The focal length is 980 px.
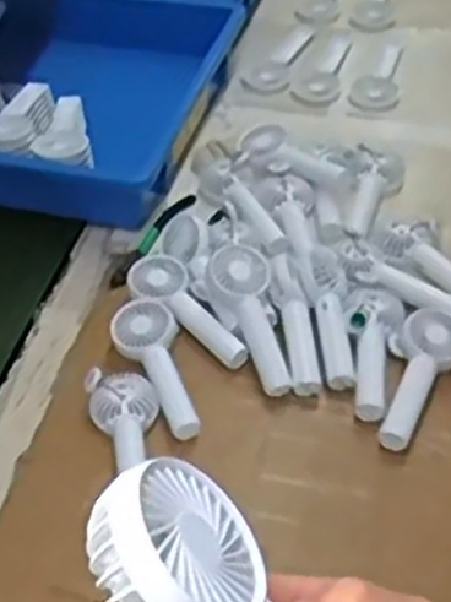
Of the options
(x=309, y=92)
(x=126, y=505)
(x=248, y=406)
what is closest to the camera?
(x=126, y=505)

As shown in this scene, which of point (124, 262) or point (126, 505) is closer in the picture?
point (126, 505)

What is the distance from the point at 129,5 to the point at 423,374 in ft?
2.035

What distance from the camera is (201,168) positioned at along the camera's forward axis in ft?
3.516

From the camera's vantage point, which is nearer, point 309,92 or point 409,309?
point 409,309

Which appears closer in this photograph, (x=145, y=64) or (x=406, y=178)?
(x=406, y=178)

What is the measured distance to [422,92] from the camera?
117.2 cm

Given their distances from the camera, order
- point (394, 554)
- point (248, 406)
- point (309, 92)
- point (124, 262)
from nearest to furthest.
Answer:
point (394, 554) → point (248, 406) → point (124, 262) → point (309, 92)

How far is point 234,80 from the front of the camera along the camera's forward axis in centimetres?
120.7

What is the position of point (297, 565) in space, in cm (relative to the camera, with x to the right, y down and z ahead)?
(5.7, 21.1, 78.1)

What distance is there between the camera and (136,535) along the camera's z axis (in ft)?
0.904

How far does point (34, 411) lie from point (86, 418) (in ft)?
0.155

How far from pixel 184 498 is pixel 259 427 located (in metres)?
0.542

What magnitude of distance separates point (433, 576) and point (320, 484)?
0.360 ft

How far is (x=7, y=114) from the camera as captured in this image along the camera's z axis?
102.7 cm

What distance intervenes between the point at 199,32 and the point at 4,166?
34.6cm

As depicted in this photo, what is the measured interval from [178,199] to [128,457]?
0.358 metres

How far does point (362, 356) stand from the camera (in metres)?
0.875

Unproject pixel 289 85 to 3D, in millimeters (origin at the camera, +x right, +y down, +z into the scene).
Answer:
(75, -257, 1211)

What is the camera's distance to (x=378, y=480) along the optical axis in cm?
79.4

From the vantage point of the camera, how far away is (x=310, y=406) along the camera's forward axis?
2.808 ft

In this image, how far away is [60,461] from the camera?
810mm

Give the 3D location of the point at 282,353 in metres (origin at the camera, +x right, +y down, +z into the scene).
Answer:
(0.049, 0.047, 0.872)
